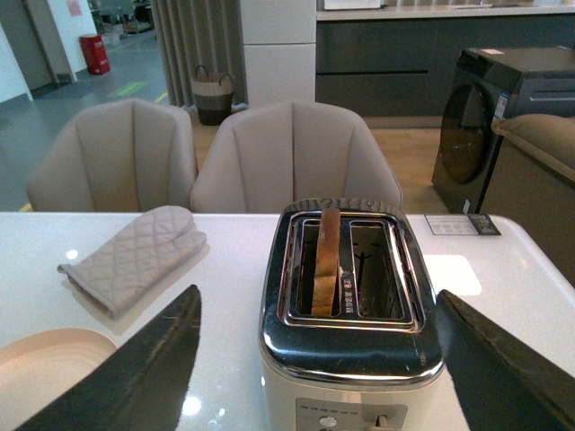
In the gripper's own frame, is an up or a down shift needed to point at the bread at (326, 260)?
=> down
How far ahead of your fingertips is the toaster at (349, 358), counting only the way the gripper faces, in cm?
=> 10
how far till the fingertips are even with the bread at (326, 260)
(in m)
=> 0.18
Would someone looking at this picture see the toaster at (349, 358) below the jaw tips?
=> Yes
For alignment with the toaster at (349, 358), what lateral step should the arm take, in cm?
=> 4 to the right
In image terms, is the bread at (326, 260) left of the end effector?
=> No
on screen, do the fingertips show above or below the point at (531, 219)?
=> Below
